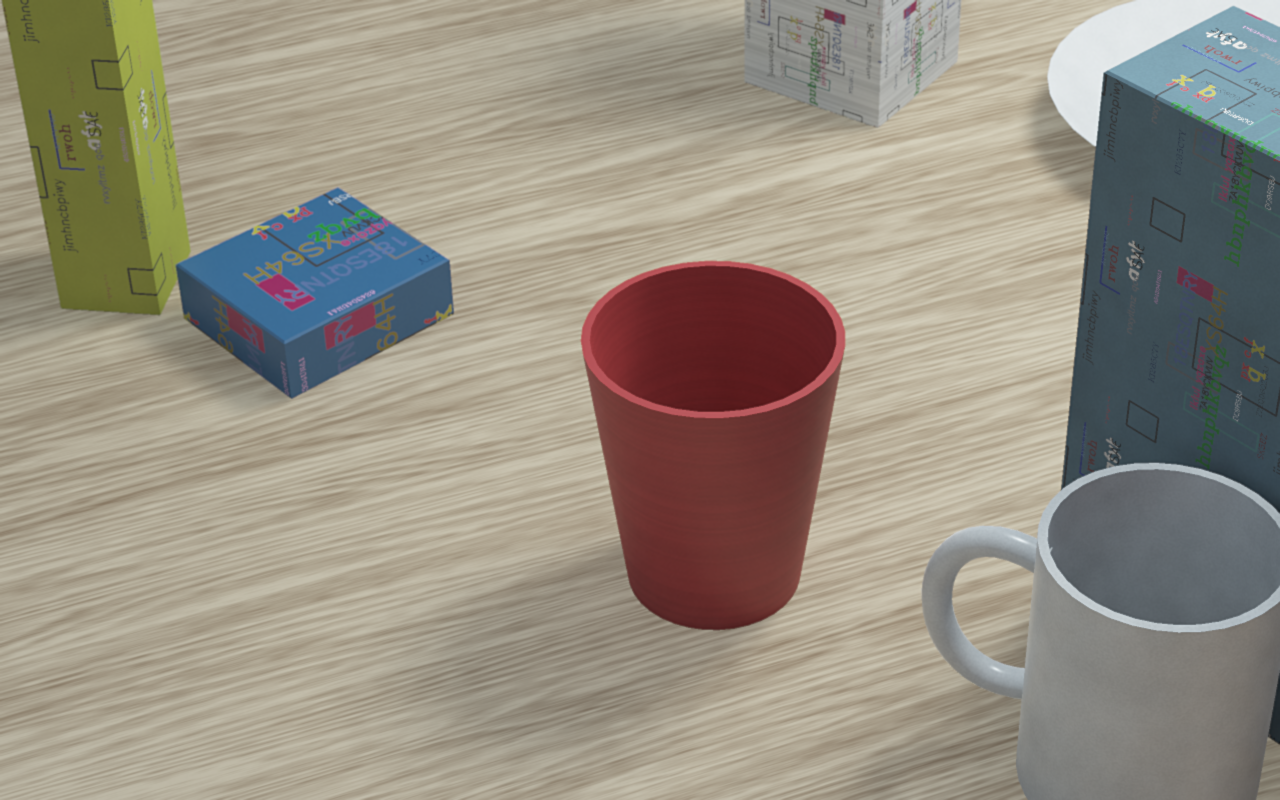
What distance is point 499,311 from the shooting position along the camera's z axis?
3.425 ft

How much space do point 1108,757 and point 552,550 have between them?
230 mm

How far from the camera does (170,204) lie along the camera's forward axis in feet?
3.44

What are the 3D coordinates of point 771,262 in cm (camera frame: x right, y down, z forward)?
(5.4, -5.6, 106.7)

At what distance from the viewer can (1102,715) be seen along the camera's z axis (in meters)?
0.78

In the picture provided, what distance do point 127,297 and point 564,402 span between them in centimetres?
18.7

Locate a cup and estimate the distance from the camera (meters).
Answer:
[713,471], 0.837 meters

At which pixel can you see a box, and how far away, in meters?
(315, 291), 1.009 meters

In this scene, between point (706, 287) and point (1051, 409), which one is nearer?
point (706, 287)

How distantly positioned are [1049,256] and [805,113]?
0.486ft

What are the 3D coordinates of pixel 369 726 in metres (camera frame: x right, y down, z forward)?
(-0.089, 0.108, 0.860)

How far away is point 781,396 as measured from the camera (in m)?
0.90

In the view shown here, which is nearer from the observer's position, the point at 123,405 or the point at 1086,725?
the point at 1086,725

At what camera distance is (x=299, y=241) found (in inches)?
40.82

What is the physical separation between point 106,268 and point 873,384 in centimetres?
30.7

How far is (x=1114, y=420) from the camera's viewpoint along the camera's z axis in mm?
840

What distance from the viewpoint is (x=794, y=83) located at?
3.811 ft

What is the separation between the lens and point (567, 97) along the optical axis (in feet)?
3.85

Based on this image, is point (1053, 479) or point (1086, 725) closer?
point (1086, 725)
